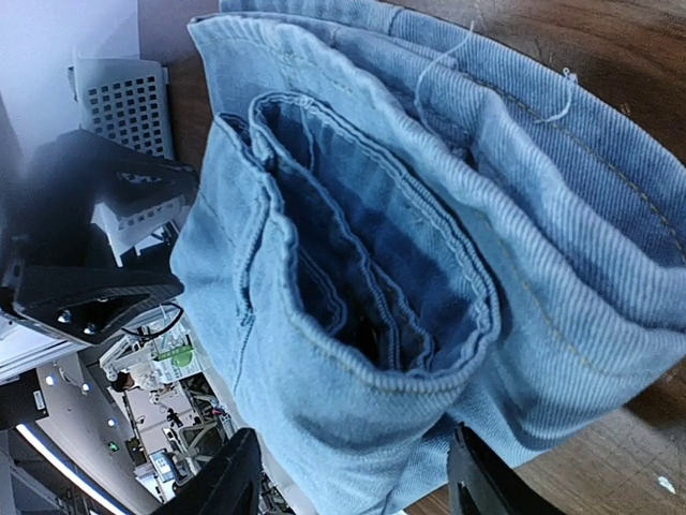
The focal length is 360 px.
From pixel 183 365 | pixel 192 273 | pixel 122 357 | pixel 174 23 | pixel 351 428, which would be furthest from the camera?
pixel 122 357

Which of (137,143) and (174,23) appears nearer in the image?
(174,23)

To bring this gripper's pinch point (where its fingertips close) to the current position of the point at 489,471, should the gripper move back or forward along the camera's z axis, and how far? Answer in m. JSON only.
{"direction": "back", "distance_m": 0.026}

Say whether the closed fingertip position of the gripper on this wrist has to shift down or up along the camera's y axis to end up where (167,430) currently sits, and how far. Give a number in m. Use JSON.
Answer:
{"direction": "down", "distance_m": 1.730}

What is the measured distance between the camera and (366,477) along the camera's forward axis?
10.3 cm

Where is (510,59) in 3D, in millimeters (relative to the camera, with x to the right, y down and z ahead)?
(42, -50, 78)

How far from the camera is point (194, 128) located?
30.9cm

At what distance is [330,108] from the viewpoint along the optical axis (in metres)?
0.112

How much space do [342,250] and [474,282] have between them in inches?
1.99

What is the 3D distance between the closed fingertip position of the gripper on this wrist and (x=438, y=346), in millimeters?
38

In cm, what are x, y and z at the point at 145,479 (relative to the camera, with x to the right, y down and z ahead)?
(-204.9, 225.5, 279.0)

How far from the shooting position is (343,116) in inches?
4.25

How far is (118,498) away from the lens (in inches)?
142.55

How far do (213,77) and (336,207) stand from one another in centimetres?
11.0

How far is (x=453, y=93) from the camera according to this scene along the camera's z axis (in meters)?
0.075

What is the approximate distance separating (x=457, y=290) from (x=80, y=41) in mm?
707

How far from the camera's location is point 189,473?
228.7 centimetres

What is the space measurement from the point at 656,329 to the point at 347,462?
8.8 cm

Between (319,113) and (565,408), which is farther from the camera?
(319,113)

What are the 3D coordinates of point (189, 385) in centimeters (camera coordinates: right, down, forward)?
(-163.1, 133.4, 332.6)

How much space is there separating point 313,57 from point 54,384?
566.6 centimetres

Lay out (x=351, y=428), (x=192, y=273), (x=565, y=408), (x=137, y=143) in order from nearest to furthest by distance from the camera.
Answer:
1. (x=565, y=408)
2. (x=351, y=428)
3. (x=192, y=273)
4. (x=137, y=143)

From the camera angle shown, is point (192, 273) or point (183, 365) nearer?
point (192, 273)

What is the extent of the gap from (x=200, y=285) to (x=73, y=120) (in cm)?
58.9

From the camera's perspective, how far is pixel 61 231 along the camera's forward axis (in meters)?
0.150

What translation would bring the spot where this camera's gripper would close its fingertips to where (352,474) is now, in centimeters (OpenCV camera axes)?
(0.0, 1.6, 1.0)

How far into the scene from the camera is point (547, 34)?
0.069m
